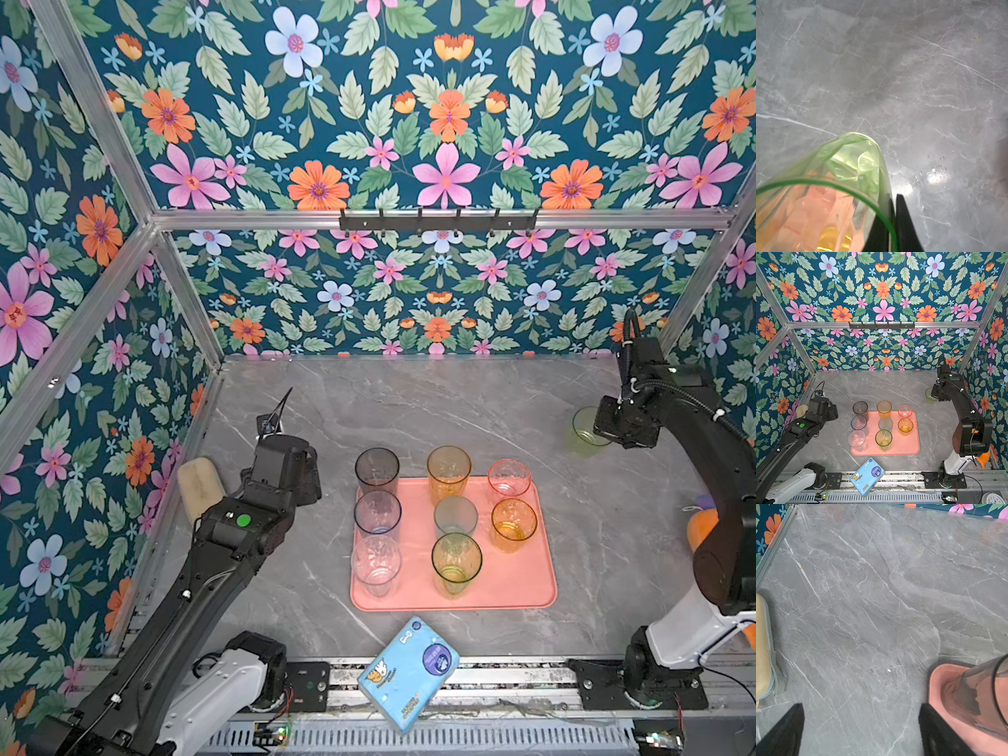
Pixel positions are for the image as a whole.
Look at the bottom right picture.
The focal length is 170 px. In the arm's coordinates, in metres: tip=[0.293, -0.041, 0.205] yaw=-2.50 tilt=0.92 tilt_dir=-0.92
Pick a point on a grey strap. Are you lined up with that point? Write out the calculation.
Grey strap: pixel (779, 680)
Going straight down, the gripper lands at: (861, 708)
Gap right in the image ~ -0.131 m
Gap up in the image ~ 0.040 m
Image right, in the arm's axes = (cos(yaw), sin(yaw)) = (cos(-2.50), sin(-2.50)) = (-0.801, -0.598)
Image up, in the arm's axes = (-sin(yaw), cos(yaw)) = (0.598, -0.801)
Move = gap right * image right + gap up * image up = -0.131 * (-0.801, -0.598) + 0.040 * (0.598, -0.801) = (0.129, 0.046) m
New position = tip + move = (0.293, -0.041) + (0.129, 0.046) = (0.422, 0.005) m
Distance to move = sqrt(0.129**2 + 0.046**2) = 0.137 m
Lined up (within 0.02 m)? 0.137 >= 0.02, so no
